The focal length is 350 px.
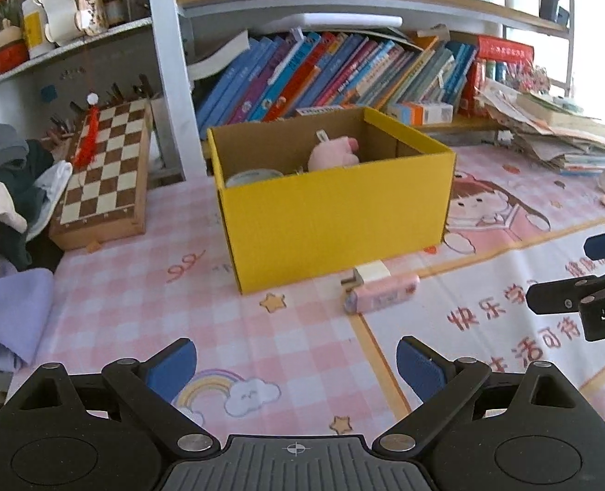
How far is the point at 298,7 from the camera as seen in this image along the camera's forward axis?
0.657 metres

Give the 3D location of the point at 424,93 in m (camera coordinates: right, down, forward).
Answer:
(0.270, -0.338, 0.679)

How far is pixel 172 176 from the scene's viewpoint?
64.1 centimetres

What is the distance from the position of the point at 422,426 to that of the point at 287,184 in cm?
24.4

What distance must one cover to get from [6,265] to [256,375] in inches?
14.41

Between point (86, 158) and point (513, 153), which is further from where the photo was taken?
point (513, 153)

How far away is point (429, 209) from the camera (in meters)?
0.351

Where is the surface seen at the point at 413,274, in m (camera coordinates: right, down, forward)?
(0.106, 0.028, 0.318)

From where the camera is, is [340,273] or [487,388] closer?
[487,388]

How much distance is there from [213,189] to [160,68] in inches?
8.78

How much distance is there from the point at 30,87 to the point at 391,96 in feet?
2.819

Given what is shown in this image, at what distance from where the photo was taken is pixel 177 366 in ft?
0.374

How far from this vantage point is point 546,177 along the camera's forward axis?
543 millimetres

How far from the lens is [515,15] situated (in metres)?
0.527

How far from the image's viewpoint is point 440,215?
14.28 inches

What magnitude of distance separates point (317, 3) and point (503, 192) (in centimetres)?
49.8

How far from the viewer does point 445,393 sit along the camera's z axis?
74 millimetres

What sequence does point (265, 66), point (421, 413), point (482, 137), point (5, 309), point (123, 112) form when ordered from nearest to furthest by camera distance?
point (421, 413)
point (5, 309)
point (123, 112)
point (265, 66)
point (482, 137)

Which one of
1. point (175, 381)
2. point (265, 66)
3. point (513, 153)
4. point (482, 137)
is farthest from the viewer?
point (482, 137)

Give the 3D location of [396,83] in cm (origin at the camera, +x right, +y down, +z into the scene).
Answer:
(19.8, -34.2, 65.1)

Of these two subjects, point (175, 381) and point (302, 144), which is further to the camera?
point (302, 144)

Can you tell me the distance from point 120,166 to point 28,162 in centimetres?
19.5

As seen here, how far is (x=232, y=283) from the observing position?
357 millimetres
